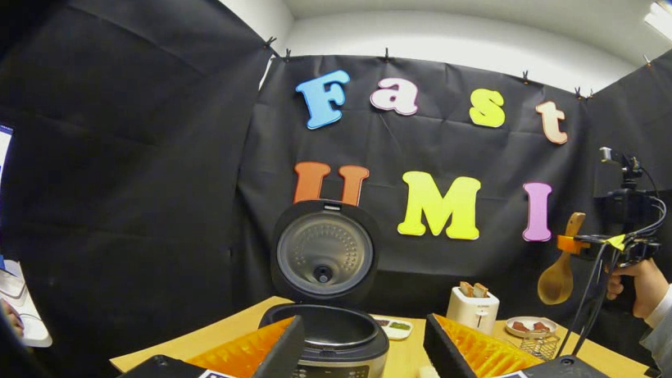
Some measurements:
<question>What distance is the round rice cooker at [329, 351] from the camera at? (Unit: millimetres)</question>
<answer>312</answer>
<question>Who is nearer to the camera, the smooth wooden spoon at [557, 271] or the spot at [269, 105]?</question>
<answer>smooth wooden spoon at [557, 271]</answer>
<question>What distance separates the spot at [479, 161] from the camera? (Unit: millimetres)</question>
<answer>1037</answer>
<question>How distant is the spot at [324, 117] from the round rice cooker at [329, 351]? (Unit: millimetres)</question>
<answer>1087</answer>
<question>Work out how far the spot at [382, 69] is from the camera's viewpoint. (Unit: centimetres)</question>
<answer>120</answer>
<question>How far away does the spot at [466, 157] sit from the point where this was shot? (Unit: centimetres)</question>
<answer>105</answer>
